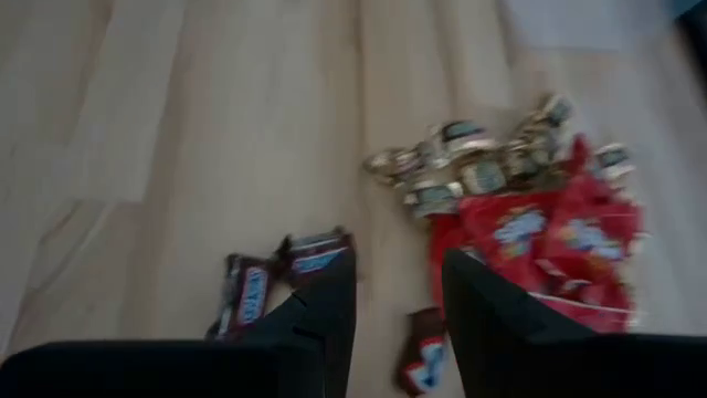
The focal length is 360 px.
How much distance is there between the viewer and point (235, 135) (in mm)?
240

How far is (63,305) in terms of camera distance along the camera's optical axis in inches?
7.26

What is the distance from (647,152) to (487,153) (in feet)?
0.60

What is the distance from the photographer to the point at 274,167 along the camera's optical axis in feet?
0.78

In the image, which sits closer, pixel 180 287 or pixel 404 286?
pixel 180 287

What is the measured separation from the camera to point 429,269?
23.8 cm

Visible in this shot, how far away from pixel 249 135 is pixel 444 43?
192 millimetres

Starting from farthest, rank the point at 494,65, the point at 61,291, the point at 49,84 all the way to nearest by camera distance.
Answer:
the point at 494,65
the point at 49,84
the point at 61,291

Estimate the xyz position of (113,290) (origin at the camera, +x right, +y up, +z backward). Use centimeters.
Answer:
(-13.1, -4.8, -19.2)

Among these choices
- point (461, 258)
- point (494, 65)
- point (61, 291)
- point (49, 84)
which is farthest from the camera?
point (494, 65)

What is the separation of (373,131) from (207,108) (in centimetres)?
11.7

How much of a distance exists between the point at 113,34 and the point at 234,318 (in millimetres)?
213

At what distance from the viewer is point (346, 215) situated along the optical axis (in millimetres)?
238

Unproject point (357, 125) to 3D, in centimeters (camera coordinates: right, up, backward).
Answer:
(0.1, 5.5, -26.4)

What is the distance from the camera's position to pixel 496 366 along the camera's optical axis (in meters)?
0.07

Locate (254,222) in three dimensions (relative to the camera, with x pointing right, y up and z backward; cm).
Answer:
(-6.3, -1.3, -22.2)

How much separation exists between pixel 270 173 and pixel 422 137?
0.386 feet

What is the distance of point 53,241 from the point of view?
0.635ft

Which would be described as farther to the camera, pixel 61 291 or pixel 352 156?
pixel 352 156

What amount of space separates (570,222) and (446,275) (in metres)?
0.16

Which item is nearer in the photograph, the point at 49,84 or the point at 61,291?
the point at 61,291

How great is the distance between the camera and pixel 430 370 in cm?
19.8

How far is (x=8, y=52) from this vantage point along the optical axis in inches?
8.81
